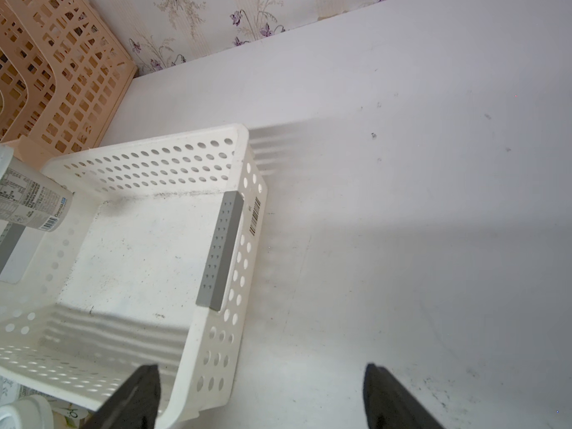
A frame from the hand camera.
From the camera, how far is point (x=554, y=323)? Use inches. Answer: 7.5 inches.
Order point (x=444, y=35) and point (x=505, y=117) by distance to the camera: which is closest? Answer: Point (x=505, y=117).
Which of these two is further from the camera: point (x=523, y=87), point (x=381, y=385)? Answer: Point (x=523, y=87).
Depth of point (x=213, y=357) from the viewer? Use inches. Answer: 7.7 inches.
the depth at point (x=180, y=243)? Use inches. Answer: 12.1 inches.
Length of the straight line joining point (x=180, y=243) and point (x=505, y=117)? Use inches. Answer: 12.9 inches.
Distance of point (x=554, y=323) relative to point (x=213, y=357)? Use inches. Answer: 8.6 inches.
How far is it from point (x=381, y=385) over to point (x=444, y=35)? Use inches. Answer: 14.4 inches.
